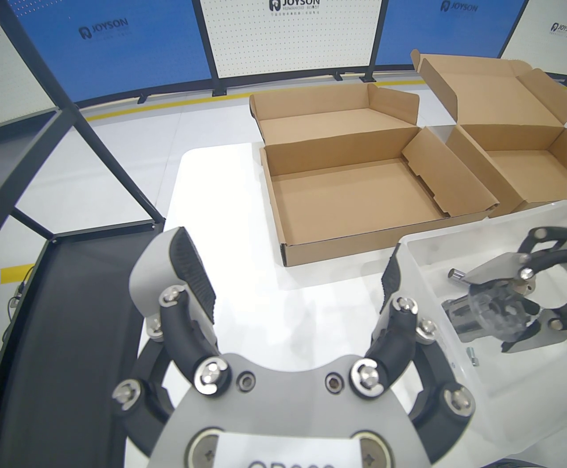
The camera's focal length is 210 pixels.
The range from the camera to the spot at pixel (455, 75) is 43.2 cm.
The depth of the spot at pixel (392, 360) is 6.7 cm.
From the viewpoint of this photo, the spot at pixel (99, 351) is 36.8 cm away.
